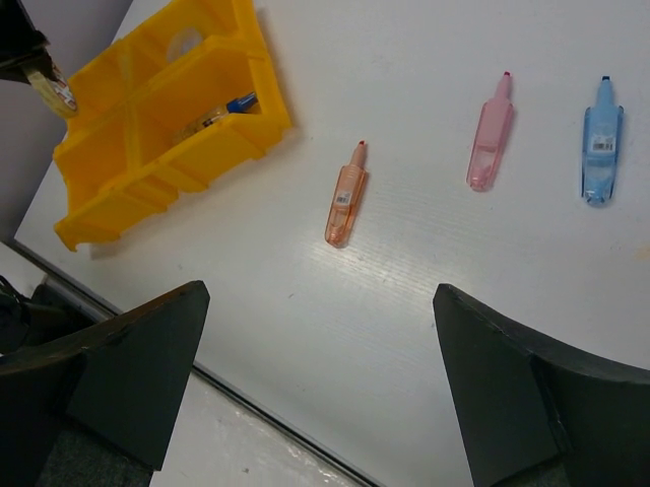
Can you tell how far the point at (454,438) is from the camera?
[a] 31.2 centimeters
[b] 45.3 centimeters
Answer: a
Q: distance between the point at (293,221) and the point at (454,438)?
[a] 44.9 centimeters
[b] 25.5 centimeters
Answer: b
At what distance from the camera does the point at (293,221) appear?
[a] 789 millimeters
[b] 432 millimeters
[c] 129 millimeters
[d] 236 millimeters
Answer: b
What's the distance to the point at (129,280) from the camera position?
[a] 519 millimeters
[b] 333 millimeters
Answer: a
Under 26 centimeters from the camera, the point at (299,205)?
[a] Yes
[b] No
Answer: b
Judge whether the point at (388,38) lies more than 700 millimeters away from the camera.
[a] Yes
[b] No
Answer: b
